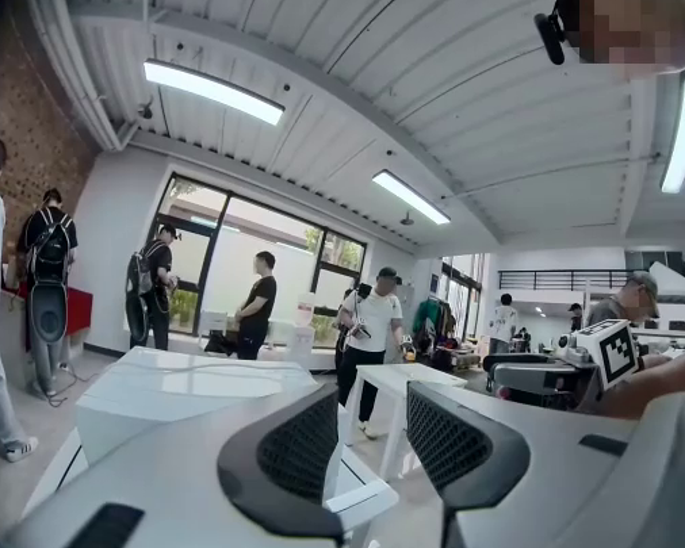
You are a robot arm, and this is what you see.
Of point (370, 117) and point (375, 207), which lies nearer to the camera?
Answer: Point (370, 117)
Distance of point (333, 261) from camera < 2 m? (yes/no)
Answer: No
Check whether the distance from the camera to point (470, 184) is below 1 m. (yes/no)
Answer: No
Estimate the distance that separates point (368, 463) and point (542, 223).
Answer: 3.80 m
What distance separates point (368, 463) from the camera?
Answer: 1.35 m
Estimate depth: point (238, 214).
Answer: 3.06 m
